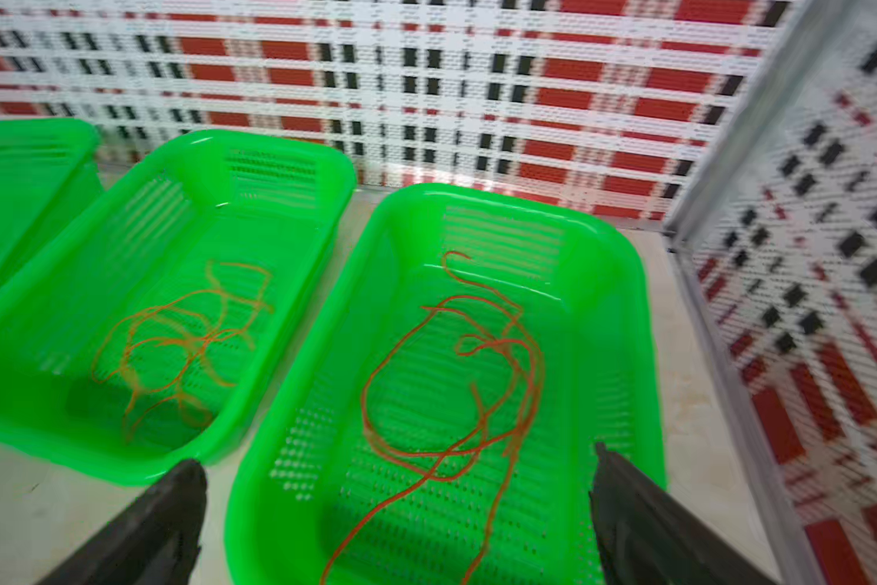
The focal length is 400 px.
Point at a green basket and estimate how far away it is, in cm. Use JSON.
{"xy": [231, 199], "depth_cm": 56.9}
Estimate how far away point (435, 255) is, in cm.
48.4
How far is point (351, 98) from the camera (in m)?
0.556
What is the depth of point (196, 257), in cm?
51.0
